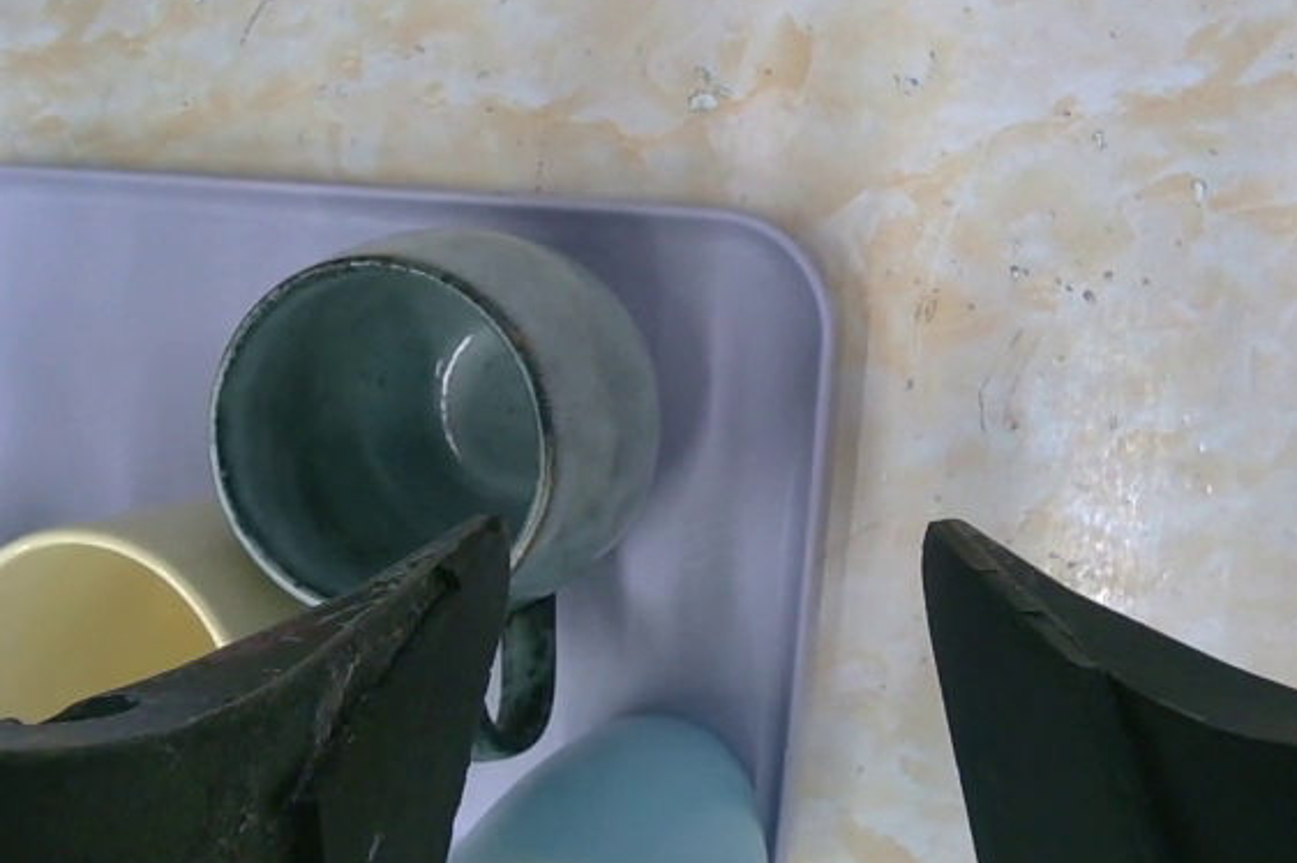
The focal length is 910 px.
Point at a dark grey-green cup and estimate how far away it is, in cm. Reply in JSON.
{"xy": [439, 377], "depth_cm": 27.2}
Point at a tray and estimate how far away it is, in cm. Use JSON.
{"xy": [130, 271], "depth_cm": 29.1}
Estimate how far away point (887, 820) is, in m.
0.27
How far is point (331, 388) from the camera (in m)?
0.23
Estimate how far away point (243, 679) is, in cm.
8.4
